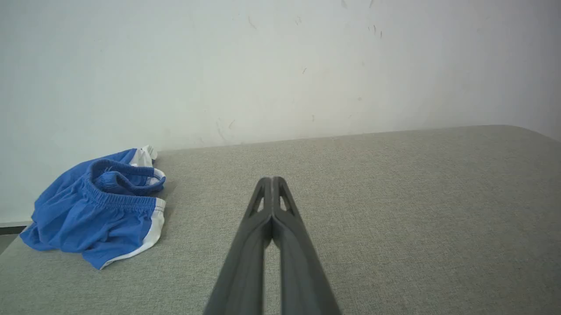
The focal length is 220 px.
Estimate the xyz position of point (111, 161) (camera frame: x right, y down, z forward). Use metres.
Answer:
(-0.231, 0.014, 0.295)

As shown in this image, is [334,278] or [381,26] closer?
[334,278]

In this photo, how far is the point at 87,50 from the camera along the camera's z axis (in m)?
0.468

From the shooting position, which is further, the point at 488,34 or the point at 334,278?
the point at 488,34

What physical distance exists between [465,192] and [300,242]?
1.146 feet

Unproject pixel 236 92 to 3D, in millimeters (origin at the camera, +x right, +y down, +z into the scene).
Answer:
(-109, -150, 549)

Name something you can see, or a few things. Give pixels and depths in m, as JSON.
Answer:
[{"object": "garment", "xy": [98, 207], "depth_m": 0.238}]

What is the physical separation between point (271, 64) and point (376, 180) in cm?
35.6

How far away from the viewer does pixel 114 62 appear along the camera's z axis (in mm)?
488

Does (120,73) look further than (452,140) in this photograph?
Yes

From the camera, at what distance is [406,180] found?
0.327 m

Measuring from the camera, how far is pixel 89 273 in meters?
0.235

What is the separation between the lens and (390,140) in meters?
0.450

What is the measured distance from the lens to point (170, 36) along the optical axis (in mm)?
469

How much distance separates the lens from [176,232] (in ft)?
0.885

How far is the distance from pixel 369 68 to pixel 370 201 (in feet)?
1.269

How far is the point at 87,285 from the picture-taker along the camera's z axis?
225 millimetres

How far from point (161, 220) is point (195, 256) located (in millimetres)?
72
